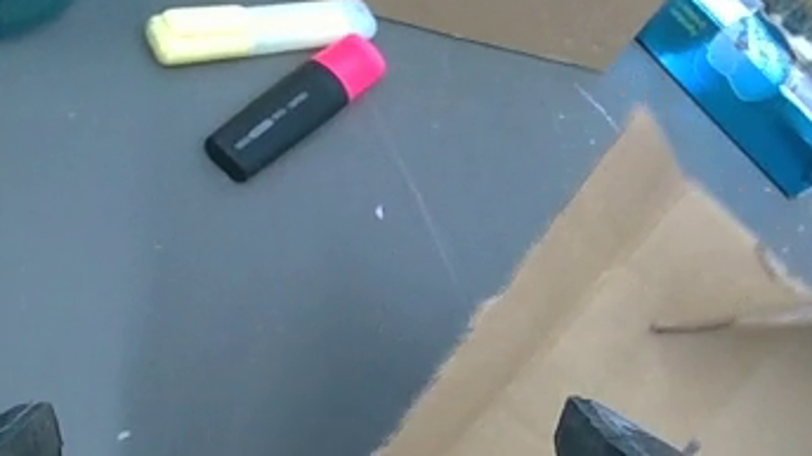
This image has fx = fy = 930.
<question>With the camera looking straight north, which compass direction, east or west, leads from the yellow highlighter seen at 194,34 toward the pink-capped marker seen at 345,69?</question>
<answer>east</answer>
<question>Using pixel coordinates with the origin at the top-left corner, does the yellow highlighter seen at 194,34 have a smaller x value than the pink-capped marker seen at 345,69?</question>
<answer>yes</answer>
